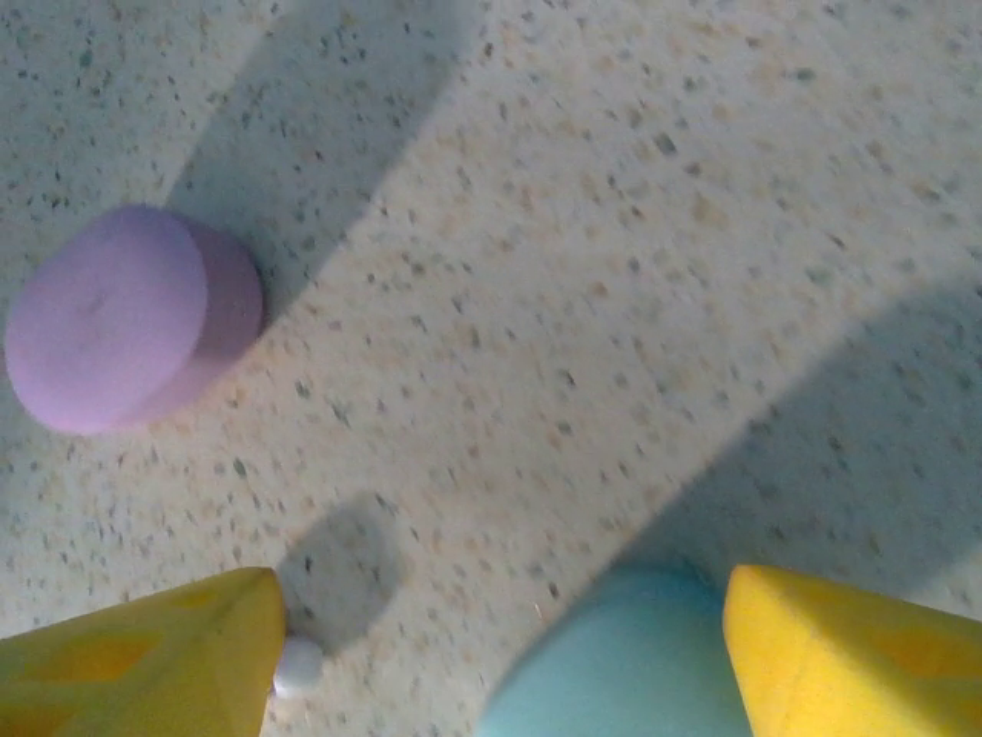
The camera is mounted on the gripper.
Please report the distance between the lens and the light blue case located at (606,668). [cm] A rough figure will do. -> Approx. 10 centimetres
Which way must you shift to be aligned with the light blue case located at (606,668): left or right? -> Right
